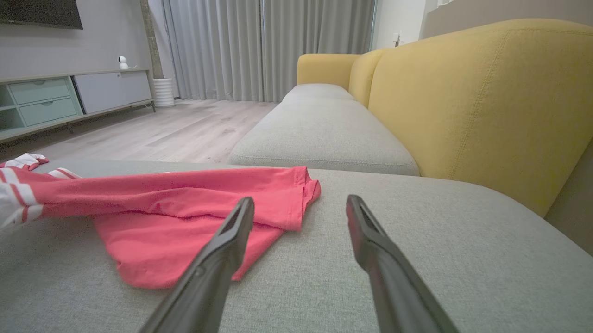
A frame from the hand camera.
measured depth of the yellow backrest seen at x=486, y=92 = 0.46m
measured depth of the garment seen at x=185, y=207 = 0.27m
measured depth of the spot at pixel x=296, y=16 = 3.15m
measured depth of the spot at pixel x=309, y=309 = 0.19m
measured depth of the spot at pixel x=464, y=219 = 0.31m
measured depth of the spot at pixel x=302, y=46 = 3.32m
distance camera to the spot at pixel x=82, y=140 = 1.80m
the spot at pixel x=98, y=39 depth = 2.32m
